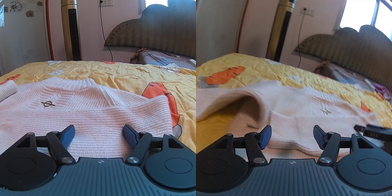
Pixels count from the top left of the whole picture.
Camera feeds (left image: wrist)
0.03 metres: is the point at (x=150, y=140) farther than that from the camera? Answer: yes
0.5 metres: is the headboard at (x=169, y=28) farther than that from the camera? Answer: yes
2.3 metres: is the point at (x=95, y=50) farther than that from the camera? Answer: no
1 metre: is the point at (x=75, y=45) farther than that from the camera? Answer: no
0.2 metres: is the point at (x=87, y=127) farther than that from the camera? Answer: no
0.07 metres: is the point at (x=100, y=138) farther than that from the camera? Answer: yes
